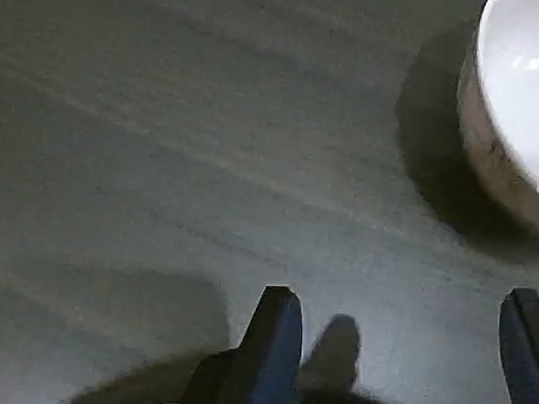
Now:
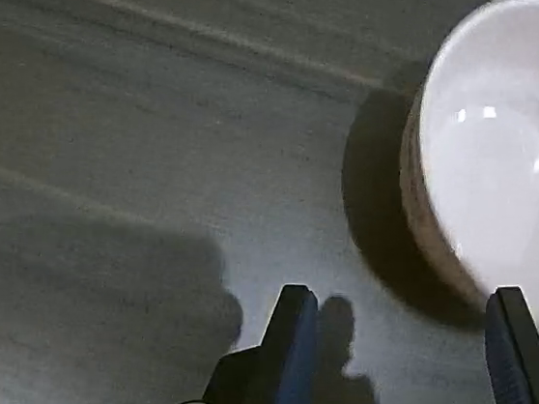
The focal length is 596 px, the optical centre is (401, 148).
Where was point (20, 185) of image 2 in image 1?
[399, 49]
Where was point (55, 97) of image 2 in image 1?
out of view
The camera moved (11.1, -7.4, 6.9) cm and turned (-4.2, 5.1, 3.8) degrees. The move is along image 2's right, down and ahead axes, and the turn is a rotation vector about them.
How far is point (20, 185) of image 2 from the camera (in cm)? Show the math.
Match in image 1: (399, 49)
Lens distortion: too large to triangulate
Estimated depth ≈ 18.3 cm
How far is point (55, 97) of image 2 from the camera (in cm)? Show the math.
Match in image 1: out of view, so can't triangulate
Estimated depth ≈ 19.7 cm
